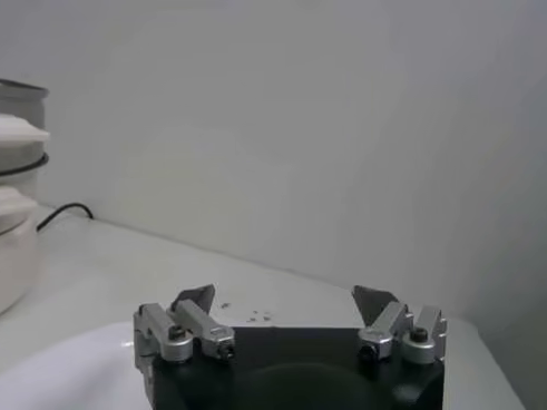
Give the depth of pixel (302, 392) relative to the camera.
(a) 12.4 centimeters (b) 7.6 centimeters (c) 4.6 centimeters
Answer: (a)
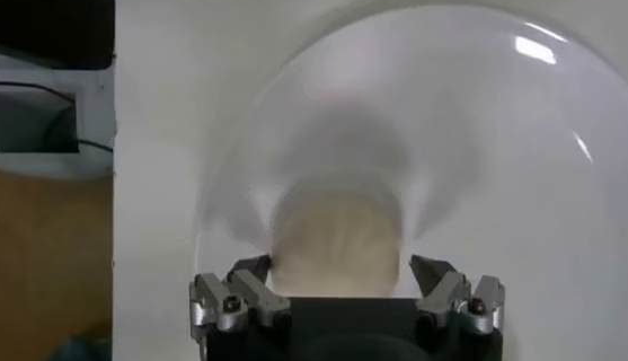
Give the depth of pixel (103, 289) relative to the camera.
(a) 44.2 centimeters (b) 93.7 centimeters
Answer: (b)
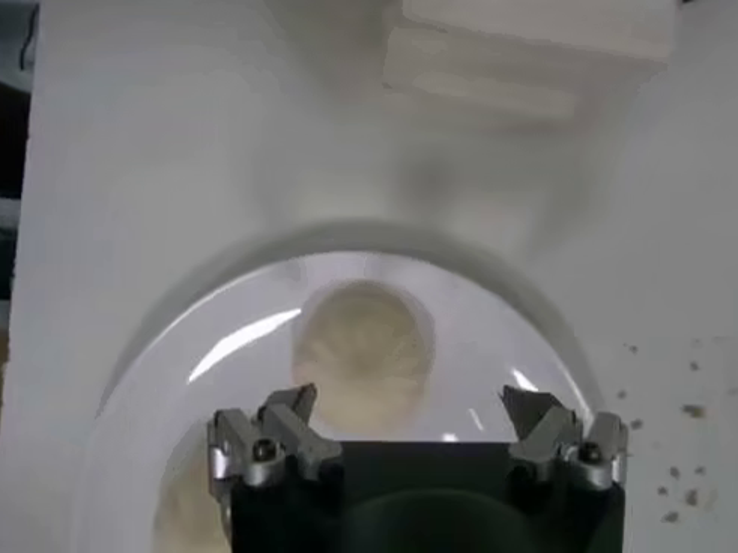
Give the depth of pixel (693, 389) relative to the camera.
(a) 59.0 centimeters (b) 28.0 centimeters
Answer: (b)
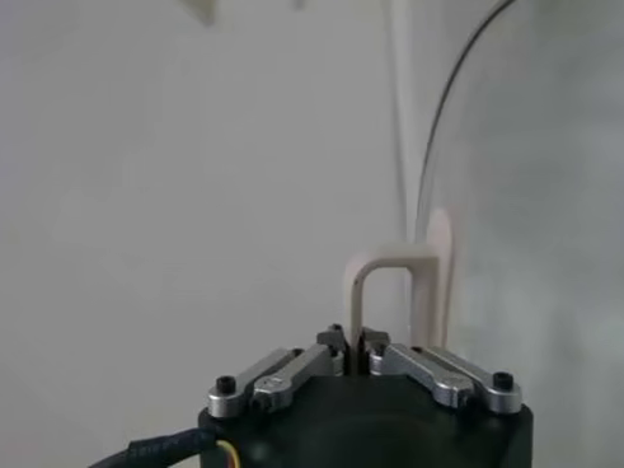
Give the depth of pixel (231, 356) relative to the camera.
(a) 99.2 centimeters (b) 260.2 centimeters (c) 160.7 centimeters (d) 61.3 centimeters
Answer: (d)
